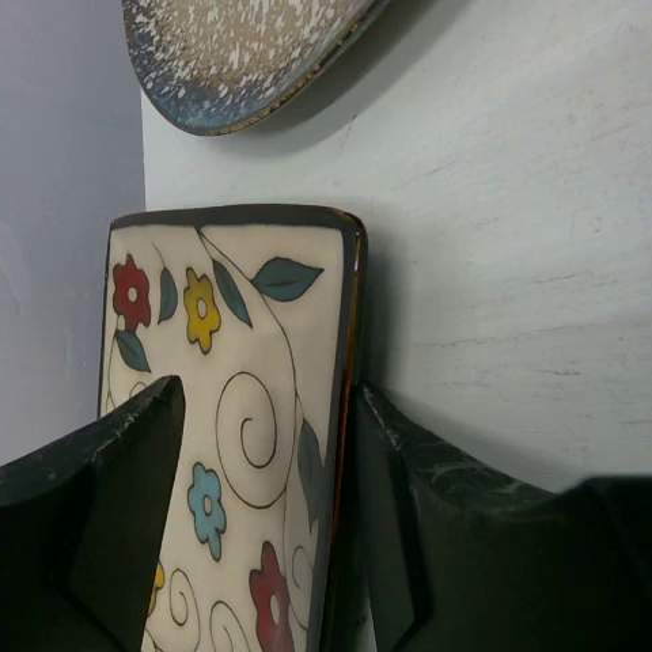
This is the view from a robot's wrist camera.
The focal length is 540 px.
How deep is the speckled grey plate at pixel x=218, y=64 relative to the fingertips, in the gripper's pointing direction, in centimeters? 12.6 centimeters
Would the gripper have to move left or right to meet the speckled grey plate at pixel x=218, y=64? left
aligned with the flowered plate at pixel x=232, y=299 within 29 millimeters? yes
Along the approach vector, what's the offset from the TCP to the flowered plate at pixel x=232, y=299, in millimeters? 27 millimeters
